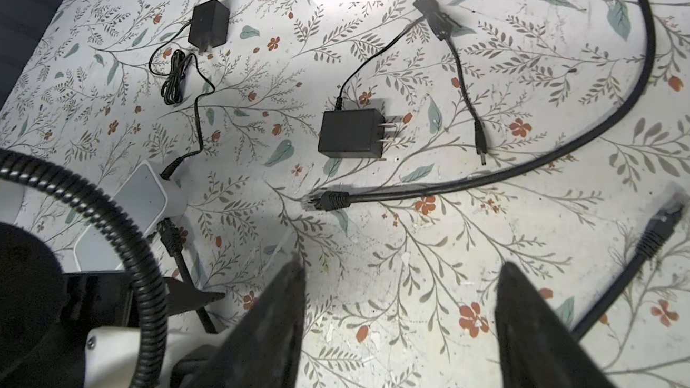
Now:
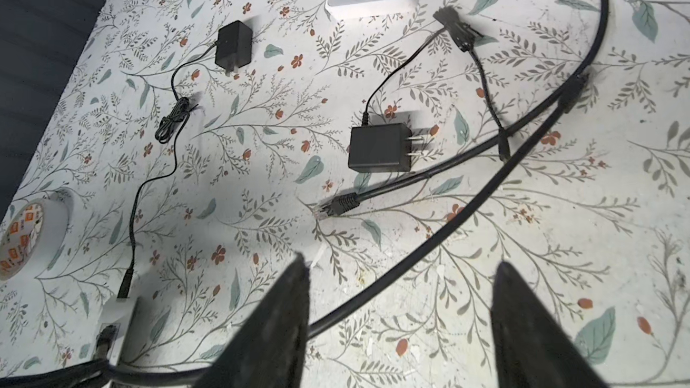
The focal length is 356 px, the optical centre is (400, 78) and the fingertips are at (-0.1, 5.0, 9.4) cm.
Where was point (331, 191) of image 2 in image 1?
[300, 176]
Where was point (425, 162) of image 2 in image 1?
[396, 150]
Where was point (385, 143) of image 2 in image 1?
[357, 129]
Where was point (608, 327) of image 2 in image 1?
[567, 317]
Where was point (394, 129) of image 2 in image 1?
[367, 115]
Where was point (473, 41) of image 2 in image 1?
[451, 31]
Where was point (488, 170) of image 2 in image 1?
[458, 160]
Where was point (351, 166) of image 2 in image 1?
[321, 150]
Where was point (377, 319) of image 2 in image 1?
[339, 305]
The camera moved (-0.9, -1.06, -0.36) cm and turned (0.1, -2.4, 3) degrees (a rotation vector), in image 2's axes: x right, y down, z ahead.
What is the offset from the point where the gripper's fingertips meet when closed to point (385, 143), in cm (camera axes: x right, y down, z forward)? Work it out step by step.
Same point in image 1: (357, 129)
Lens distortion: small
Without the rotation = (357, 129) rotated by (-0.1, 2.4, -3) degrees = (375, 131)
Disparity in y = 131 - 143 = -12 px
Pixels from centre = 131 - 78 = 53 px
Depth = (focal length * move down - pixels from centre * move ahead) / disparity = (356 * (-1.06) - 53 * (-0.36)) / (-12) = (-377.36 - (-19.08)) / (-12) = -358.28 / (-12) = 29.9 cm
Right of the camera ≈ -1.2 cm
Down from the camera ≈ 5.1 cm
Offset = (right, down, depth) - fingertips = (-1.2, 5.1, 29.9) - (-0.1, 5.0, 9.4) = (-1.1, 0.1, 20.5) cm
If I closed now, would that point be between the fingertips? no
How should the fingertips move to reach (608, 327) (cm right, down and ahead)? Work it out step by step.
Same point in image 1: (567, 317)
Lens distortion: small
Without the rotation = (567, 317) rotated by (-0.1, 2.4, -3) degrees = (598, 313)
Disparity in y = 313 - 327 = -14 px
Pixels from centre = 313 - 78 = 235 px
Depth = (focal length * move down - pixels from centre * move ahead) / disparity = (356 * (-1.06) - 235 * (-0.36)) / (-14) = (-377.36 - (-84.6)) / (-14) = -292.76 / (-14) = 20.9 cm
Right of the camera ≈ 12.3 cm
Down from the camera ≈ 13.8 cm
Offset = (right, down, depth) - fingertips = (12.3, 13.8, 20.9) - (-0.1, 5.0, 9.4) = (12.4, 8.8, 11.5) cm
If I closed now, would that point be between the fingertips? no
